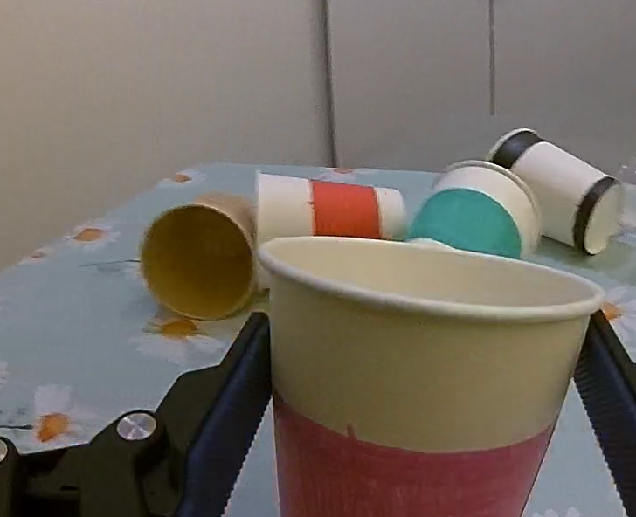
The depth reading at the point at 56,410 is 24.8cm.
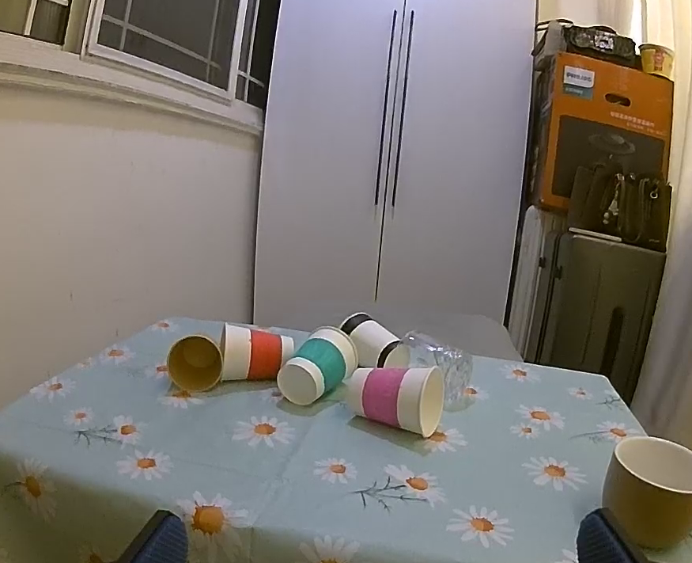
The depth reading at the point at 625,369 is 122.9cm.
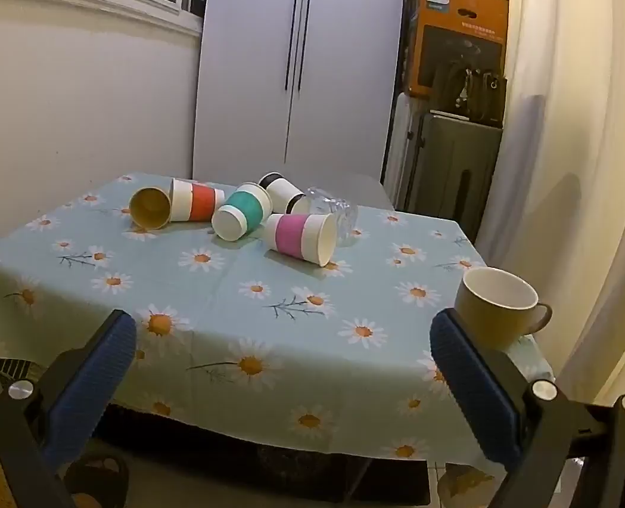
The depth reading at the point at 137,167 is 137.5cm.
